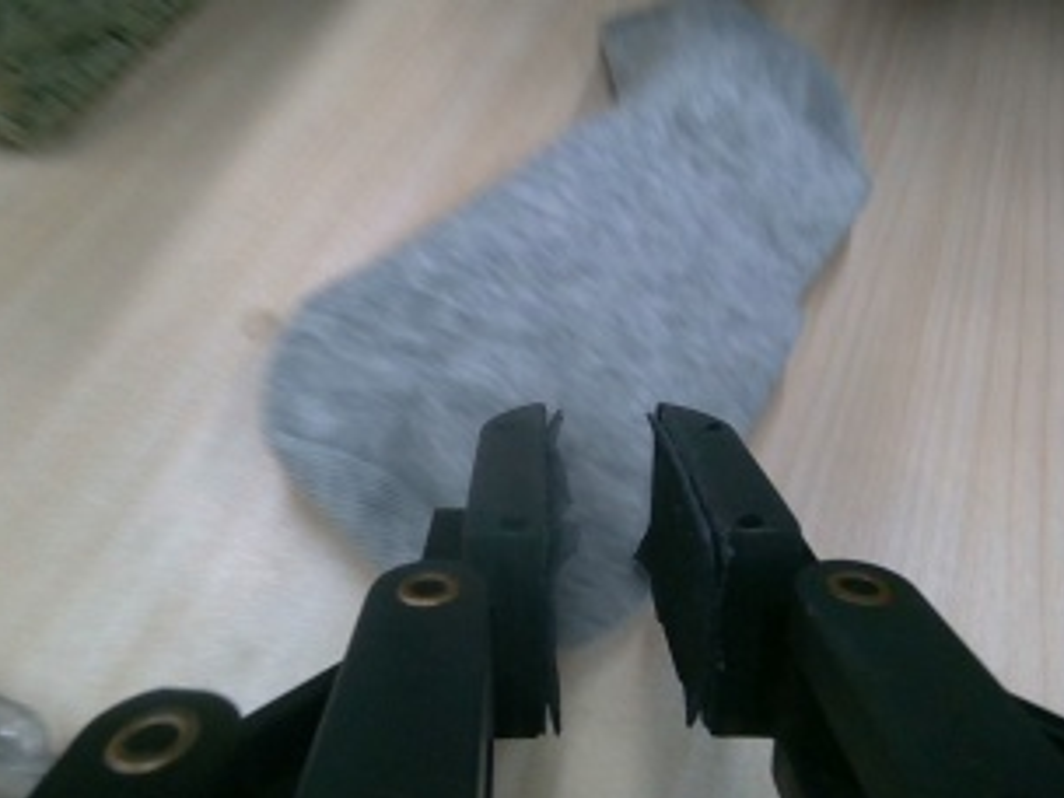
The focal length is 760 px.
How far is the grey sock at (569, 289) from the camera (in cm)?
12.6
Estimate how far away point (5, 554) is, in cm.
10.7
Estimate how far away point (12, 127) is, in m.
0.13
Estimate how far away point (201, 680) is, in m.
0.10
